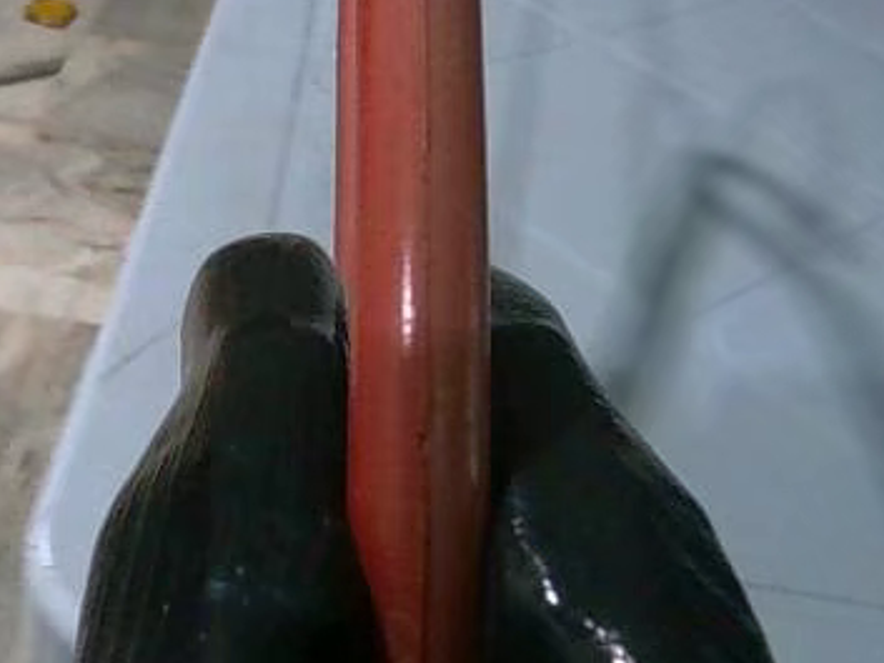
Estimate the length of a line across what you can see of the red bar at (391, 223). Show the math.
Actual size: about 1.1 cm
Opposite edges: (334, 223), (486, 225)
Size in the image = sqrt((486 - 334)^2 + (225 - 223)^2) = 152 px
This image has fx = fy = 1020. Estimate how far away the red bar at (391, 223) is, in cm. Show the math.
Depth = focal length * actual size / size in the image = 1020 * 1.1 / 152 = 7.4 cm
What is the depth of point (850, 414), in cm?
23.3
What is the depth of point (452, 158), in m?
0.069
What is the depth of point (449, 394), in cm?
6.3
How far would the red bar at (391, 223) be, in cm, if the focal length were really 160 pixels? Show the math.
Depth = focal length * actual size / size in the image = 160 * 1.1 / 152 = 1.2 cm
